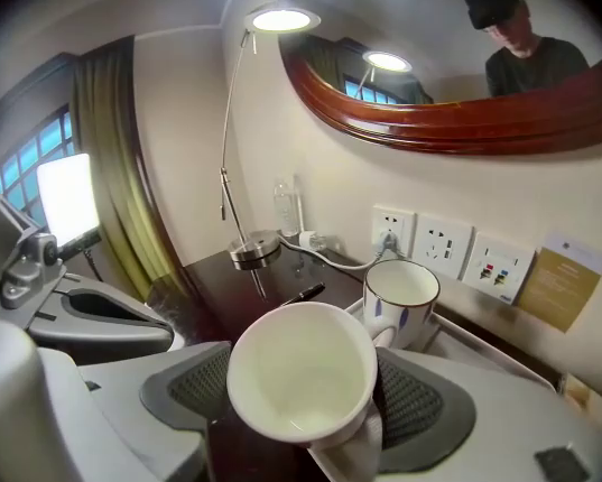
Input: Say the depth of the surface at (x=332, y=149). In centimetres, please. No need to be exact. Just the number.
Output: 38
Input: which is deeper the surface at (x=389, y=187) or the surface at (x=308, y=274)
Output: surface at (x=308, y=274)
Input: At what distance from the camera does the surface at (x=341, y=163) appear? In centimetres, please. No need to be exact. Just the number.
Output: 37
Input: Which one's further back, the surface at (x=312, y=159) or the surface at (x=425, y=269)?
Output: surface at (x=312, y=159)
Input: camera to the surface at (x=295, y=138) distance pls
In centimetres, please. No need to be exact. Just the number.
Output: 50
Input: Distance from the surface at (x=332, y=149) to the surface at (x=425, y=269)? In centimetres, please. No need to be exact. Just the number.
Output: 34
